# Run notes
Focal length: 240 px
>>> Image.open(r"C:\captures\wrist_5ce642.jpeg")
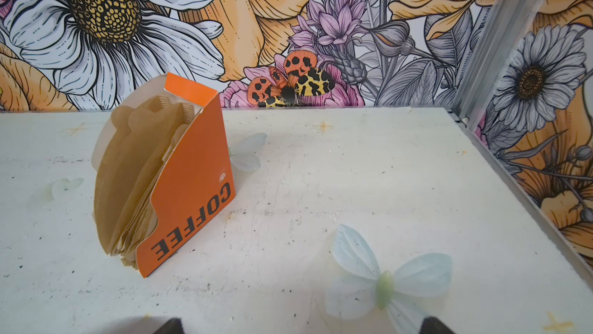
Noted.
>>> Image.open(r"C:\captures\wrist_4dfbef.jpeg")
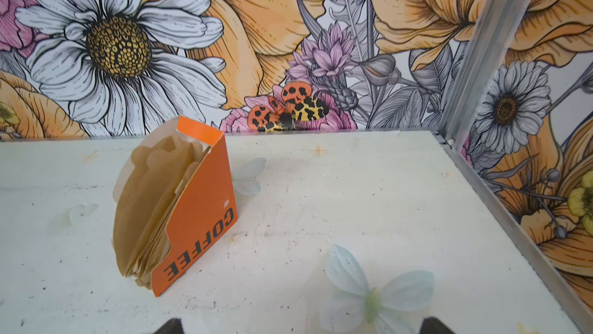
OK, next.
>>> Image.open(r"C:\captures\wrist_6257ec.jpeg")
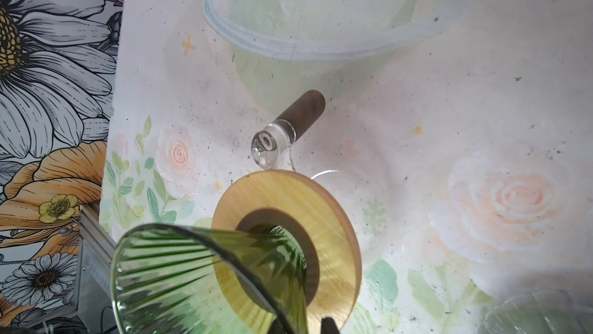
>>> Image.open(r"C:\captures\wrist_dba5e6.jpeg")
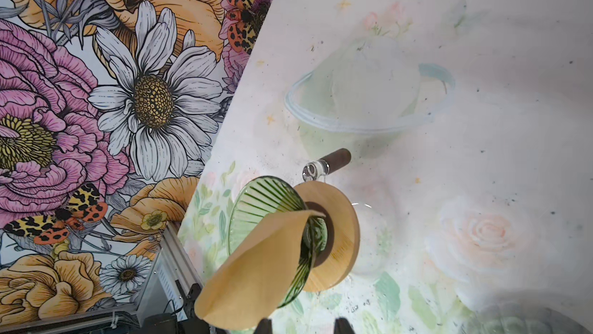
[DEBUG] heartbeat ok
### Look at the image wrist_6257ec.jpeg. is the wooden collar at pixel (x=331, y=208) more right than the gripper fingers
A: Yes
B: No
A

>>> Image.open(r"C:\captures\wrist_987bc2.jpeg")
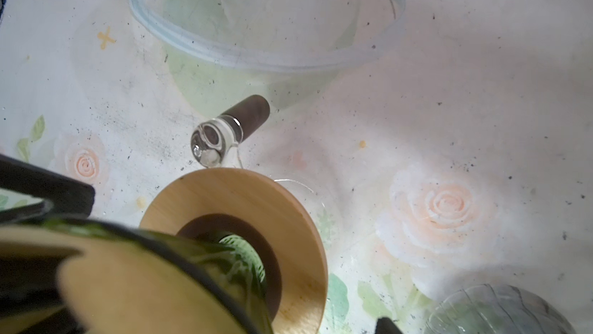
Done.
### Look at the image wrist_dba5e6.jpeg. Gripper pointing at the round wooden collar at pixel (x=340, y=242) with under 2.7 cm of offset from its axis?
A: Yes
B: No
B

